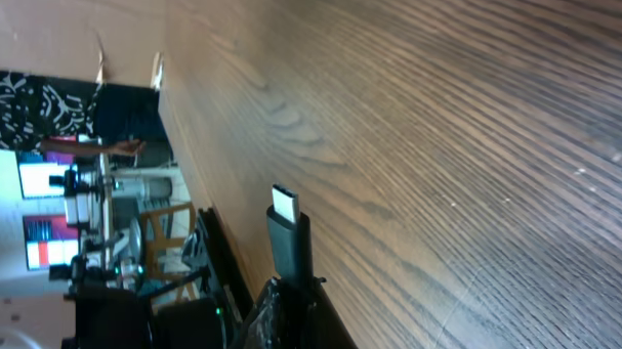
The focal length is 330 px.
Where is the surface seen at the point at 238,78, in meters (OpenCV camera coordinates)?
(-0.080, -0.106, 0.365)

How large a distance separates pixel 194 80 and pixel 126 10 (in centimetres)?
25.9

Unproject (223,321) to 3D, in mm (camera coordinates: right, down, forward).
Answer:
(-85, 144, 320)

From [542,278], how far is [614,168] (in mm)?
48

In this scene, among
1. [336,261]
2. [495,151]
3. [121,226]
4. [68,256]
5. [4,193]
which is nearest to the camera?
[495,151]

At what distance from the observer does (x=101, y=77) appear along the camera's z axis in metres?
0.638

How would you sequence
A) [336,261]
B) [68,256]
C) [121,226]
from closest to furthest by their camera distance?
[336,261]
[121,226]
[68,256]

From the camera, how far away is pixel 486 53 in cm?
14.5

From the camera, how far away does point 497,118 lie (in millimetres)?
142

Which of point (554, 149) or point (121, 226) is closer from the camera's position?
point (554, 149)

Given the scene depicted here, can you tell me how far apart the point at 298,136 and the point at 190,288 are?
0.229m

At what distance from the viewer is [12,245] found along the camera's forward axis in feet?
9.499

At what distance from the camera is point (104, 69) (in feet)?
2.079

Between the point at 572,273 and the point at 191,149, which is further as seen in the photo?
the point at 191,149

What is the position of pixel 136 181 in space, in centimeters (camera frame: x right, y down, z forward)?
(-164.3, 6.8, 308.1)

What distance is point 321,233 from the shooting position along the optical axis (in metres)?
0.246

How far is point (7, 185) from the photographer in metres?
2.727

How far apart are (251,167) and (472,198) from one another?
0.232 meters

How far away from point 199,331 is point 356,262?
0.183m

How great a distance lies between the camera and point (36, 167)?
6.774 ft

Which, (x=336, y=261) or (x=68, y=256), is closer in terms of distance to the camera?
(x=336, y=261)

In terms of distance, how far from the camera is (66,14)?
1.861ft

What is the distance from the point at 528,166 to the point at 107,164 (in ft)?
8.237
